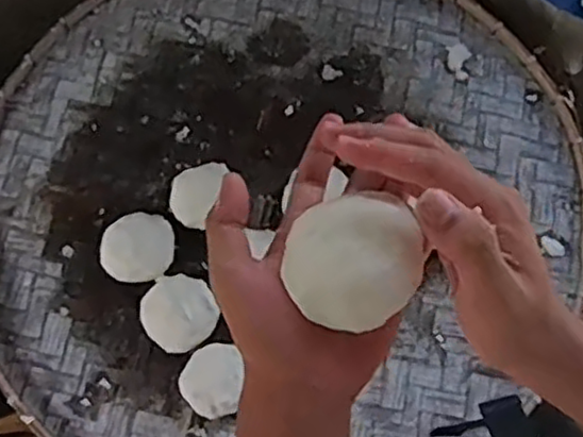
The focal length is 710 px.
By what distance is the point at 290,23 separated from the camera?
931mm

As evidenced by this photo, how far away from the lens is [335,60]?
0.908 metres

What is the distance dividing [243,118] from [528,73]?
35.9 cm

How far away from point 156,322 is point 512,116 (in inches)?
19.16

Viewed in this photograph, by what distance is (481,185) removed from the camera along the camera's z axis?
0.345 metres

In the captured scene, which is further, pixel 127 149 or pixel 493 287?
pixel 127 149

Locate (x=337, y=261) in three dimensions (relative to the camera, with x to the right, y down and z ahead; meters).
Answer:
(0.024, 0.022, 0.354)

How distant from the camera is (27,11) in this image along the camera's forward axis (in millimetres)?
1082

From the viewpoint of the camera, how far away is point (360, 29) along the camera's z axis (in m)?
0.921

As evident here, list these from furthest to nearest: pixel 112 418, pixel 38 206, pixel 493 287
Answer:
pixel 38 206, pixel 112 418, pixel 493 287

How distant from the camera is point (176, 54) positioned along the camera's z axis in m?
0.928

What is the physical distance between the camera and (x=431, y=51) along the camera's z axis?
2.958 feet

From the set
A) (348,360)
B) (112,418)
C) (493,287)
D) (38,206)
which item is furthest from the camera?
(38,206)

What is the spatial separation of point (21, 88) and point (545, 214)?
2.150 feet

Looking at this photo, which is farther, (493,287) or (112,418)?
(112,418)

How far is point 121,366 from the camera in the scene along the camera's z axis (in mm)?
784

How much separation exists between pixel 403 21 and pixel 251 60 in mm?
200

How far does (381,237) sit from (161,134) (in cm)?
58.0

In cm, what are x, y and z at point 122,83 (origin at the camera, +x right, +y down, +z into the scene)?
(-20.9, -16.7, 91.6)

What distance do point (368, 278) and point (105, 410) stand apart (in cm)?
51.2

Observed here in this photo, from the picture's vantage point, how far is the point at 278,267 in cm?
38.9

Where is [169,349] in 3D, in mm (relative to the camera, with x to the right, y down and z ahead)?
(-132, 144, 784)

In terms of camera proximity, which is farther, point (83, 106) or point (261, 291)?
point (83, 106)
